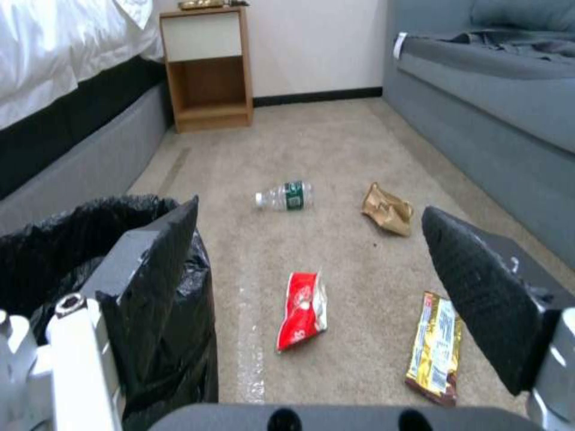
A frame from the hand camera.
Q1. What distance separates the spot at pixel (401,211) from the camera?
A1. It's about 77cm away.

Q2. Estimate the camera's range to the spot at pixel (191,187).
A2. Looks like 107cm.

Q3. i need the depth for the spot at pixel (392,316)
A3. I'd say 59cm.

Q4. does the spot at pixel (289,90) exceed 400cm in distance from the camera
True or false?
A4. false

